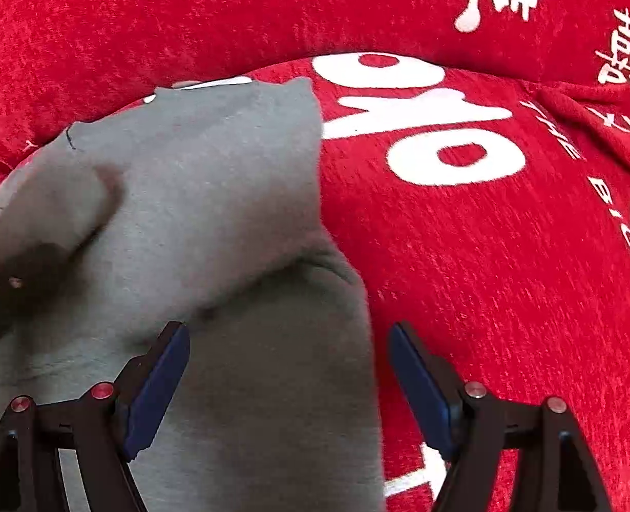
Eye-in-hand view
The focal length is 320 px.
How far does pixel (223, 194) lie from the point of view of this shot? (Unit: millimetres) ~185 millimetres
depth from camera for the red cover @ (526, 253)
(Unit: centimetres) ~16.1 centimetres
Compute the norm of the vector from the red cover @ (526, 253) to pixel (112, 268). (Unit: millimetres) ~251 millimetres
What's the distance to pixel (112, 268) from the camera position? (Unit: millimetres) ~161 millimetres
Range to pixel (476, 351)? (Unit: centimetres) ~13.6 centimetres
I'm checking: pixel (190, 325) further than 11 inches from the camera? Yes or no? no
